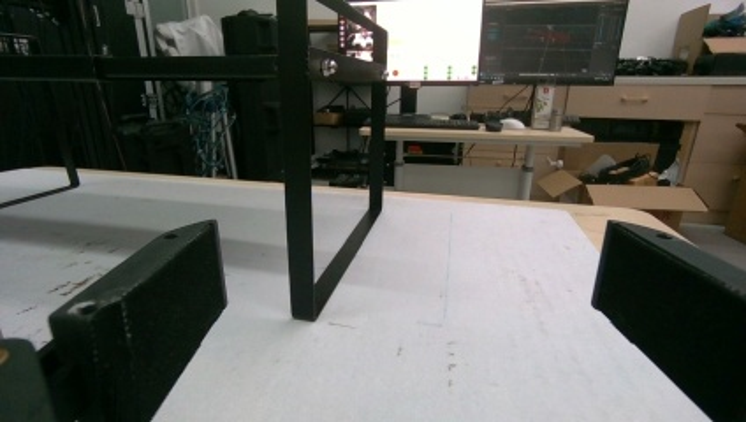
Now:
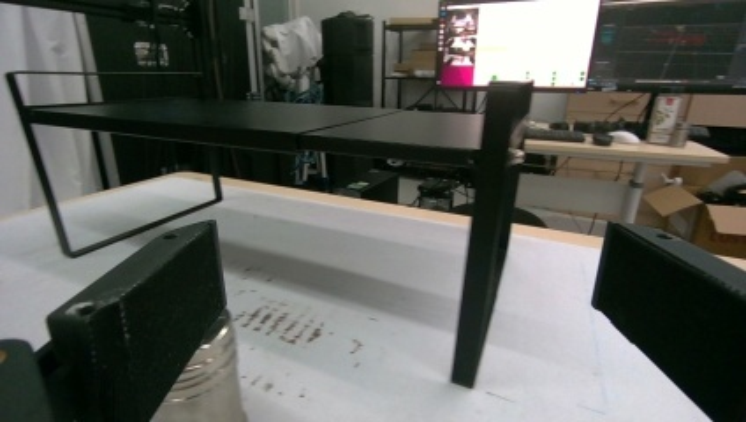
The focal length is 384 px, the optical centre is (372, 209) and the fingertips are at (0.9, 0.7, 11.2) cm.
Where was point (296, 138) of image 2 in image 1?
[95, 61]
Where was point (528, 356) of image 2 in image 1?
[380, 289]
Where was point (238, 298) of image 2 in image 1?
[67, 269]
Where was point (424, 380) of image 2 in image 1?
[265, 320]
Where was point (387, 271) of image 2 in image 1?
[252, 233]
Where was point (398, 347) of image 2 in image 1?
[245, 295]
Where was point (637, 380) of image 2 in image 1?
[478, 296]
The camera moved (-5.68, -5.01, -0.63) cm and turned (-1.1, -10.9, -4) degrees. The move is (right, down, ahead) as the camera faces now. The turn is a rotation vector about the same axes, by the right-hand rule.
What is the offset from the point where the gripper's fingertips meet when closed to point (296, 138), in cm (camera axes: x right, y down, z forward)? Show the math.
Same point in image 1: (95, 61)
Lens distortion: small
Without the rotation = (95, 61) rotated by (1.1, 10.9, 4) degrees = (202, 54)
Shift in x = 202 - 296 = -94 px
Pixels from centre = 202 - 372 = -170 px
Depth = (focal length * move right - pixels from centre * move ahead) / shift = (384 * (-5.68) - (-170) * (-0.63)) / (-94) = (-2181.12 - 107.1) / (-94) = -2288.22 / (-94) = 24.3 cm
Right of the camera = (x - centre x) * depth / focal length = (296 - 372) * 24.3 / 384 = -4.8 cm
Down from the camera = (y - centre y) * depth / focal length = (138 - 209) * 24.3 / 384 = -4.5 cm
From the fingertips = (right, down, depth) - fingertips = (-4.8, -4.5, 24.3) - (0.9, 0.7, 11.2) = (-5.7, -5.2, 13.1) cm
Would the fingertips close on that exact spot? no
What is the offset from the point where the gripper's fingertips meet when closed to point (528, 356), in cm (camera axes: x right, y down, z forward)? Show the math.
Same point in image 1: (380, 289)
Lens distortion: small
Without the rotation = (380, 289) rotated by (1.1, 10.9, 4) degrees = (449, 286)
Shift in x = 449 - 528 = -79 px
Pixels from centre = 449 - 372 = 77 px
Depth = (focal length * move right - pixels from centre * move ahead) / shift = (384 * (-5.68) - 77 * (-0.63)) / (-79) = (-2181.12 - (-48.51)) / (-79) = -2132.61 / (-79) = 27.0 cm
Right of the camera = (x - centre x) * depth / focal length = (528 - 372) * 27.0 / 384 = 11.0 cm
Down from the camera = (y - centre y) * depth / focal length = (356 - 209) * 27.0 / 384 = 10.3 cm
From the fingertips = (right, down, depth) - fingertips = (11.0, 10.3, 27.0) - (0.9, 0.7, 11.2) = (10.1, 9.6, 15.8) cm
Would the fingertips close on that exact spot? no
